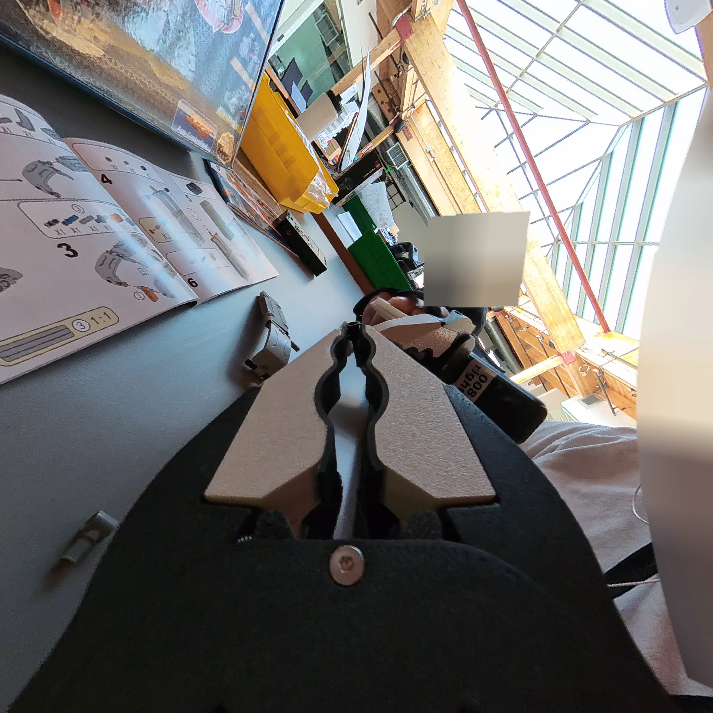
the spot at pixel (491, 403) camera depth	26.5 cm
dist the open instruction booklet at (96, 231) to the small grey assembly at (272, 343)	11.7 cm
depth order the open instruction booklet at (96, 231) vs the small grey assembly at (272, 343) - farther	the small grey assembly
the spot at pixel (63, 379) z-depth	12.3 cm
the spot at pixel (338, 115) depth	90.2 cm
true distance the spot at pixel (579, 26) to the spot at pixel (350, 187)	620.6 cm
